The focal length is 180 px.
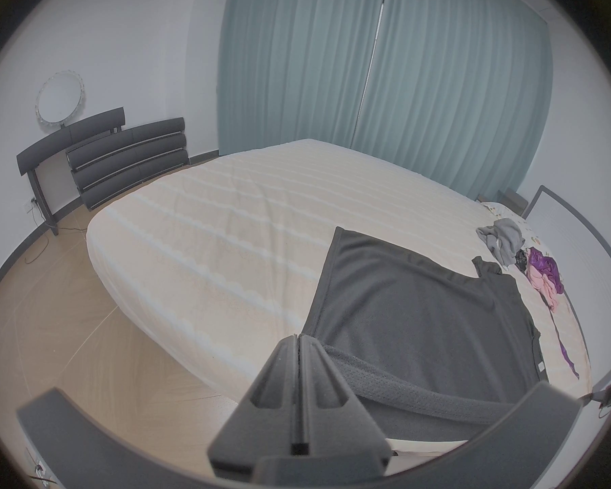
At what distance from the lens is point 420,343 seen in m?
0.188

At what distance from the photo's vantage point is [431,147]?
3.970 feet

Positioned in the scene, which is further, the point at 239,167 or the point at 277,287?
the point at 239,167

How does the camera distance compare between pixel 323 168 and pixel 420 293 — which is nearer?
pixel 420 293

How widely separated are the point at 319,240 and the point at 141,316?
33.8 centimetres

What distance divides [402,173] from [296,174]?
785 millimetres

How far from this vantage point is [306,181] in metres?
0.524

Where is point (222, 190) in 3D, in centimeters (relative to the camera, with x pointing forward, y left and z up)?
(40.6, 20.6, 13.5)

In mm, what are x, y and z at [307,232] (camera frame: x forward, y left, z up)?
(333, -4, 23)

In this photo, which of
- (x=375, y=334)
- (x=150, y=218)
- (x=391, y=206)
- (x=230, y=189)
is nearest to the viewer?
(x=375, y=334)

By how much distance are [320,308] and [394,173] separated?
95.4 cm

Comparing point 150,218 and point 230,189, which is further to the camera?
point 230,189

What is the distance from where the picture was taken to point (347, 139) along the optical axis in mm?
1460

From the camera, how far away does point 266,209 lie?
368 mm

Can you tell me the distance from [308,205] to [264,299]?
264 mm

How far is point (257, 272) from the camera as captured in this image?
9.55 inches

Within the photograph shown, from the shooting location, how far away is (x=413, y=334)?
0.198 metres

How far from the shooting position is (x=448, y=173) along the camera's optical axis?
4.131ft

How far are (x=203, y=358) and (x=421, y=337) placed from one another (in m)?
0.278

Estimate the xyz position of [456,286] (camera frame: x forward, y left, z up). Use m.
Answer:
(0.273, -0.295, -0.079)

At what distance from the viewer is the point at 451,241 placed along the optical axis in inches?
16.61

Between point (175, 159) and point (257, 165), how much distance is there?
1.670 meters

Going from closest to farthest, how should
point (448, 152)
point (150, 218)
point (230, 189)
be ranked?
point (150, 218) → point (230, 189) → point (448, 152)
